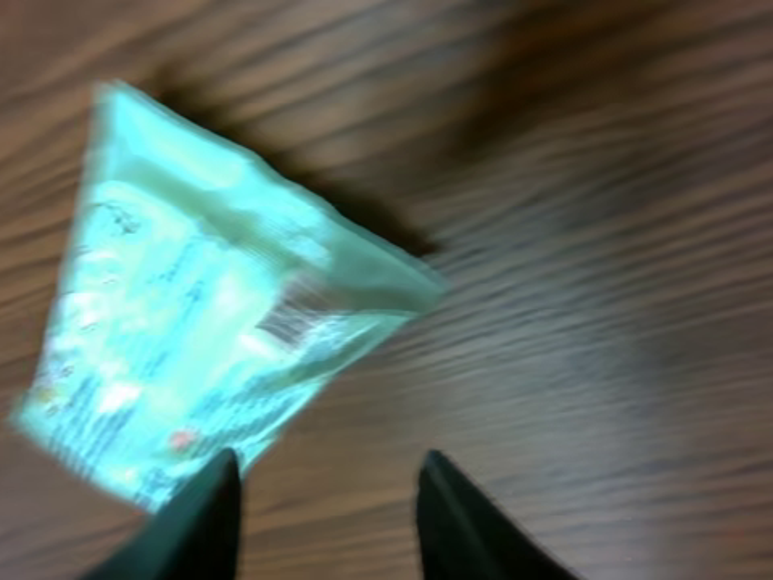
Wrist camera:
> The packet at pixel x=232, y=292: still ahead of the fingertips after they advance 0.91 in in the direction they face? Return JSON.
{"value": true}
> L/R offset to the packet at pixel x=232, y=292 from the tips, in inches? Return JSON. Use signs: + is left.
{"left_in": 0.9}
